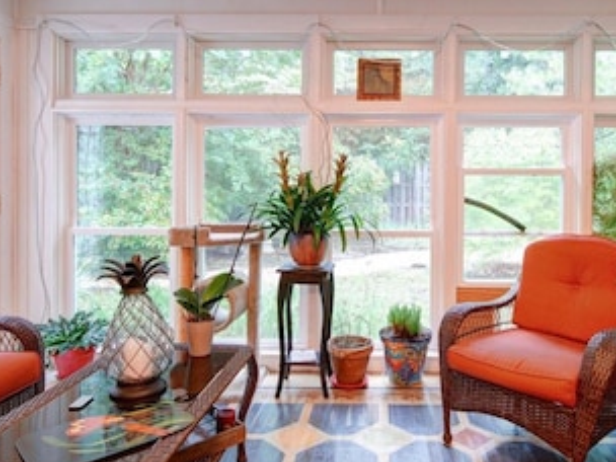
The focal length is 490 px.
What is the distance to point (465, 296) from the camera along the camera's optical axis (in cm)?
304

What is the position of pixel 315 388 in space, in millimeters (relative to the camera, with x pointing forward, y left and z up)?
(2918, -69, -878)

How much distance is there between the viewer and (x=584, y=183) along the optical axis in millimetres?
2902

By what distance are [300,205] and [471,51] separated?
4.98ft

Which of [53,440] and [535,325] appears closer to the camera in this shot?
[53,440]

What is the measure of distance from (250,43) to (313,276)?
1.62m

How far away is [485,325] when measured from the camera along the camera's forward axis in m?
2.26

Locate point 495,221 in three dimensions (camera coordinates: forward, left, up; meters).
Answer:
(3.11, -1.25, 0.07)

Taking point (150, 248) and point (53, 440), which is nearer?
point (53, 440)

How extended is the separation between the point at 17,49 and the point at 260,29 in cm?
155

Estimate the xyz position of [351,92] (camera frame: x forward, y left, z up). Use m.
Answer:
(3.13, -0.30, 0.92)

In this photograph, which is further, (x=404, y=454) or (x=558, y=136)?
(x=558, y=136)

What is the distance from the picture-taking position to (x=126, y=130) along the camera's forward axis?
3413 millimetres

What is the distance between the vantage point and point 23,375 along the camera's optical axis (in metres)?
2.14

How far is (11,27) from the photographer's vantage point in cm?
326

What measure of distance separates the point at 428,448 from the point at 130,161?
8.32 feet

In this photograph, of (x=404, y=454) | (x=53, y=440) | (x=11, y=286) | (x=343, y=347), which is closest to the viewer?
(x=53, y=440)

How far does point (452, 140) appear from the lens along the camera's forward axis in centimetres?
301

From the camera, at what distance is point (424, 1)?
2.93 m

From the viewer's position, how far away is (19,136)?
11.0 ft

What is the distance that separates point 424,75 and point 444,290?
4.62 ft

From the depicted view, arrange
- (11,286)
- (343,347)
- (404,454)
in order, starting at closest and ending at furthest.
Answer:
(404,454), (343,347), (11,286)

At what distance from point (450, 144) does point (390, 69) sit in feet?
2.03
